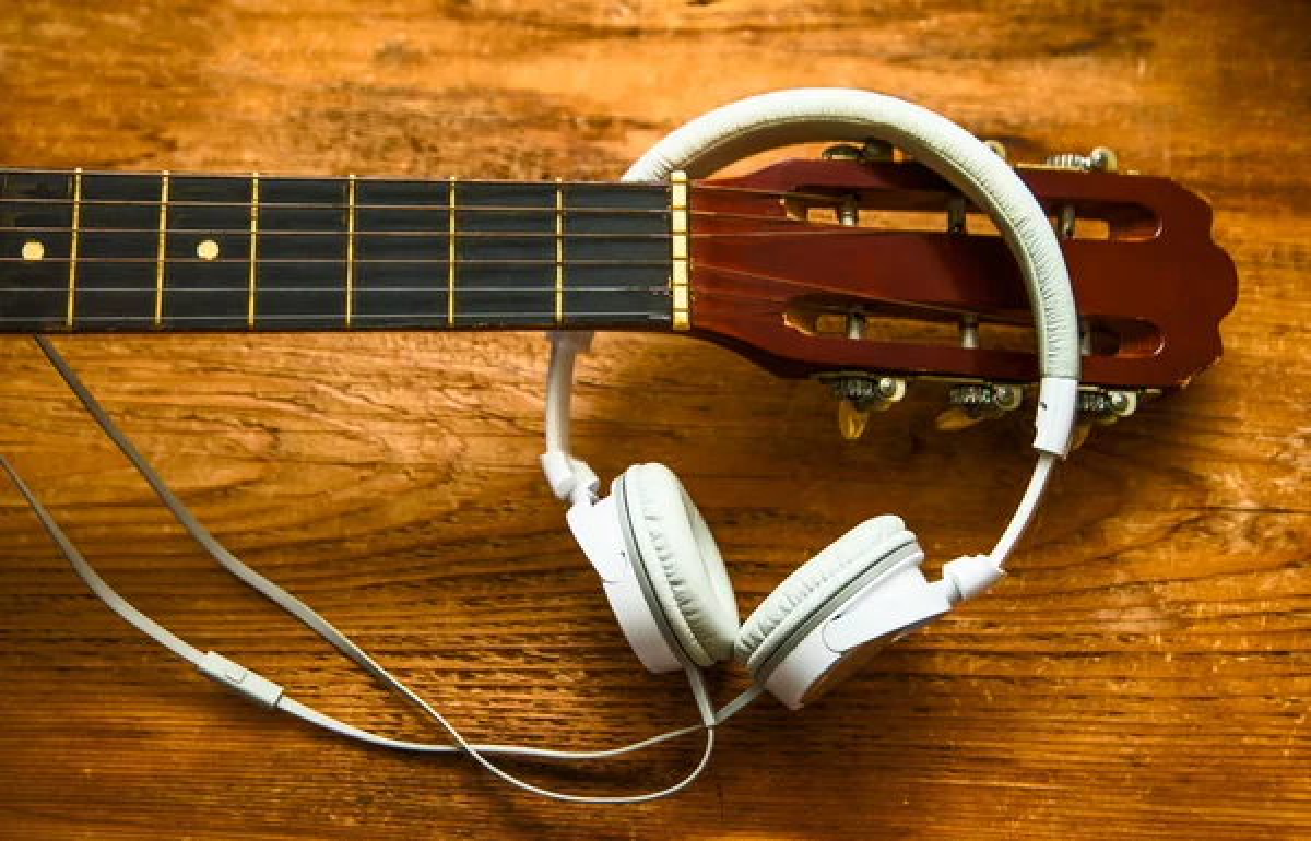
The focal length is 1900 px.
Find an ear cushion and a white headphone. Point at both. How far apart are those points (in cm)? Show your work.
Ear cushion: pixel (680, 562), depth ≈ 60.1 cm
White headphone: pixel (875, 551), depth ≈ 59.4 cm
Offset in the image plane ≈ 6.1 cm
Depth offset = 60.1 - 59.4 = 0.7 cm
Distance = sqrt(offset in the image plane^2 + depth offset^2) = sqrt(6.1^2 + 0.7^2) = 6.1 cm
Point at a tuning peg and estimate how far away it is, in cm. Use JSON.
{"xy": [977, 405], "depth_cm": 63.3}
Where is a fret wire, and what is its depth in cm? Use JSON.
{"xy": [73, 247], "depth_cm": 61.2}
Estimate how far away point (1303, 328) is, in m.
0.687
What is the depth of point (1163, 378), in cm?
64.1
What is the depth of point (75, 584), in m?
0.675
